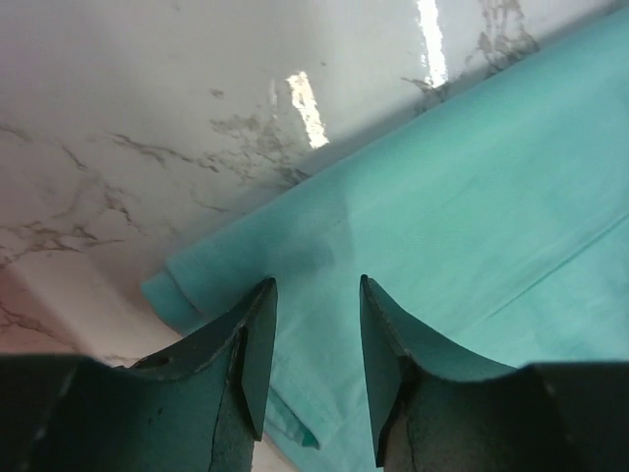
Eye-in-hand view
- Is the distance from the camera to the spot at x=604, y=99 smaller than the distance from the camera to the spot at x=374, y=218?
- No
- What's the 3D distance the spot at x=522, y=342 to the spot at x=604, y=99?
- 16.4 cm
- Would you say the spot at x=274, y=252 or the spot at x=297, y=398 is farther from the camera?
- The spot at x=297, y=398
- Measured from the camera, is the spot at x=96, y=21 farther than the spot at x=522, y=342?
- No
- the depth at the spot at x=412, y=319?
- 10.2 cm
